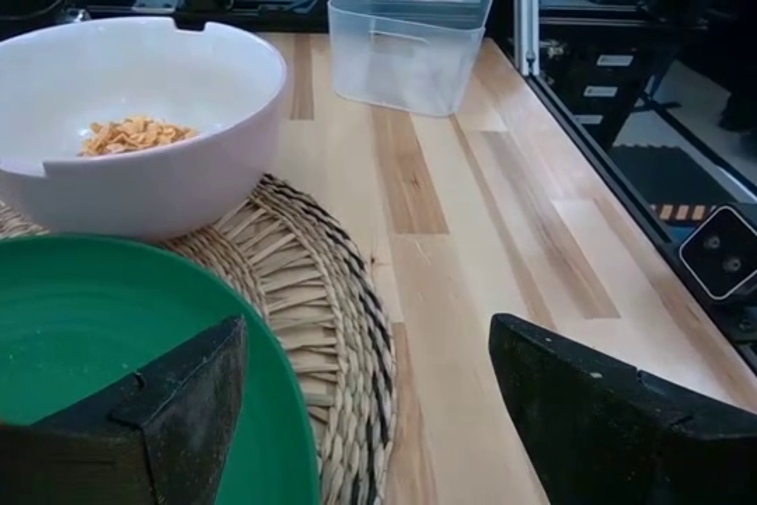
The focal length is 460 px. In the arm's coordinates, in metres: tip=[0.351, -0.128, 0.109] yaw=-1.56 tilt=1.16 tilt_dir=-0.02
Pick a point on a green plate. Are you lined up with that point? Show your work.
Green plate: pixel (20, 320)
Where the gripper would land if lowered straight down: (336, 501)
Error right in the image ≈ -0.158 m
Error up in the image ≈ 0.075 m
Image right, in the arm's axes = (cos(yaw), sin(yaw)) = (cos(-1.56), sin(-1.56)) = (0.011, -1.000)
Image up, in the arm's axes = (-sin(yaw), cos(yaw)) = (1.000, 0.011)
Move = error right × image right + error up × image up = -0.158 × (0.011, -1.000) + 0.075 × (1.000, 0.011) = (0.073, 0.159) m
Goal = tip + move = (0.351, -0.128) + (0.073, 0.159) = (0.424, 0.031) m
Length of the move = √(0.073² + 0.159²) = 0.175 m
Lined up (within 0.02 m)? 0.175 ≥ 0.02, so no
